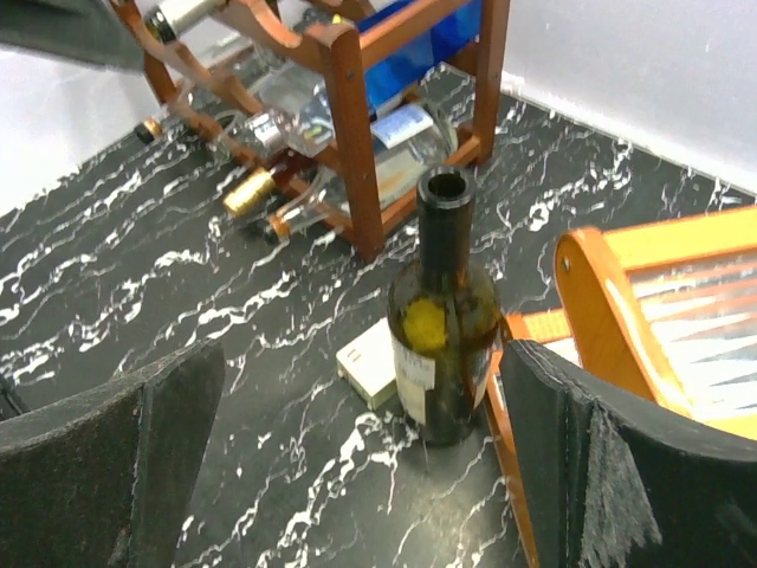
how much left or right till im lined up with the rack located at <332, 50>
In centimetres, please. left 3.1
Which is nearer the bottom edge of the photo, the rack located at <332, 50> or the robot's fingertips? the robot's fingertips
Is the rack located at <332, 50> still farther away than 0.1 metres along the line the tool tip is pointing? yes
